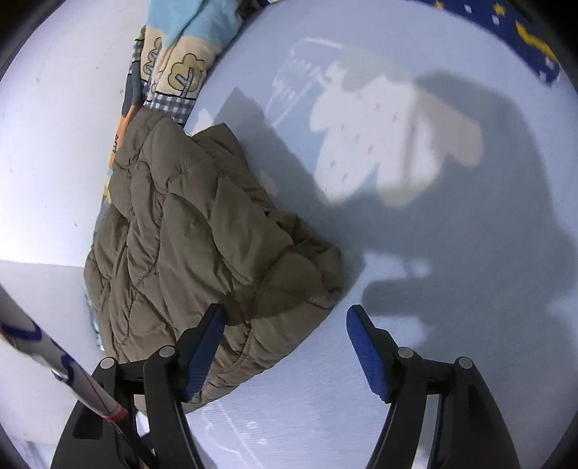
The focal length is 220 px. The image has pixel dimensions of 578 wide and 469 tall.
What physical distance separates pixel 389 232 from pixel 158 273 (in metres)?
0.163

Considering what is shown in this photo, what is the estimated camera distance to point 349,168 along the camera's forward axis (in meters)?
0.129

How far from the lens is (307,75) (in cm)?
15.8

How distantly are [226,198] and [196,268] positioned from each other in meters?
0.047

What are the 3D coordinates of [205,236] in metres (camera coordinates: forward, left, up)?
(0.127, 0.046, 0.006)

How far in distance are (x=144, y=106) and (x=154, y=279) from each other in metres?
0.478

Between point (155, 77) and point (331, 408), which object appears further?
point (155, 77)

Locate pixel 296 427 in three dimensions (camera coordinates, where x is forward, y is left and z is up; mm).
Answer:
(133, -11, -143)

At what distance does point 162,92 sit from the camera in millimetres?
309

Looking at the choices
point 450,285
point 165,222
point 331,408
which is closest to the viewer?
point 450,285

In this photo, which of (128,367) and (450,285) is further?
(450,285)

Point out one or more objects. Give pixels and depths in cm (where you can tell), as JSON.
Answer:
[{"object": "blanket", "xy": [173, 61]}, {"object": "striped rod", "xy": [54, 357]}, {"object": "jacket", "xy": [202, 238], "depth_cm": 12.7}]

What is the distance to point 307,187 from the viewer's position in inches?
5.91

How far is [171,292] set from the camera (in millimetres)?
139

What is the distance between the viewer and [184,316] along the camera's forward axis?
0.444ft

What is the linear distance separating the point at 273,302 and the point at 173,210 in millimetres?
91

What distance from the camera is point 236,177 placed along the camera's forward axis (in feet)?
0.533

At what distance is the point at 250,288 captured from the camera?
118mm
